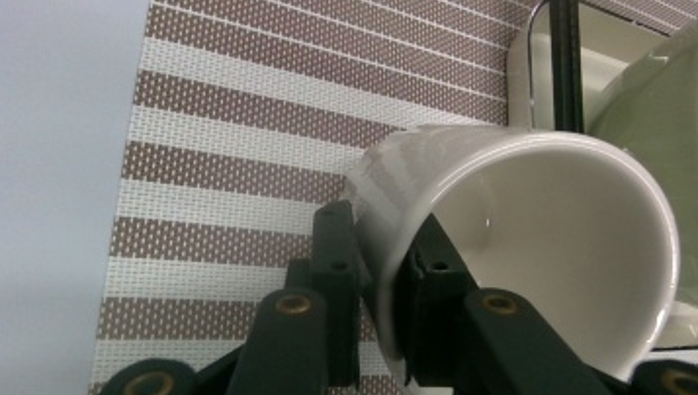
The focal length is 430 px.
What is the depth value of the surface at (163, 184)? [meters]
I'd say 0.124 m.
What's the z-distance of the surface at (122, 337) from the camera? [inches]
I'd say 4.5 in.
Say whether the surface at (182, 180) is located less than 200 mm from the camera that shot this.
Yep.
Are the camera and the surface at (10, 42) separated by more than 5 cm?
Yep.
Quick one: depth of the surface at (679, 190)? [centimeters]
I'd estimate 13.4 cm.
